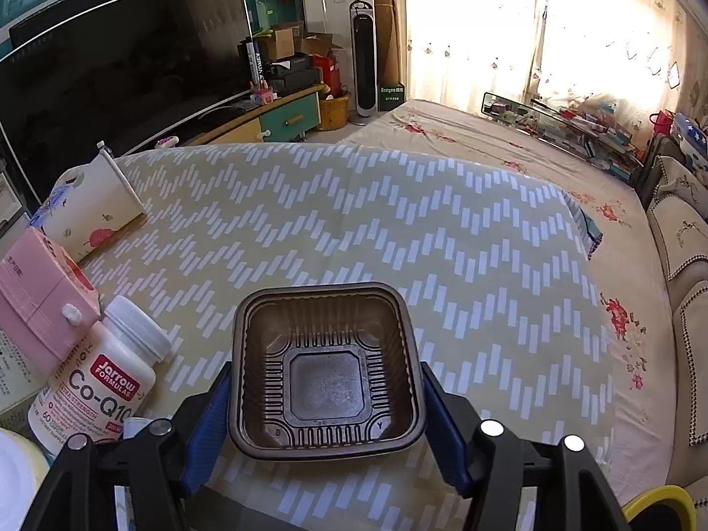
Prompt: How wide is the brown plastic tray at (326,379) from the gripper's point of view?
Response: 6.5 centimetres.

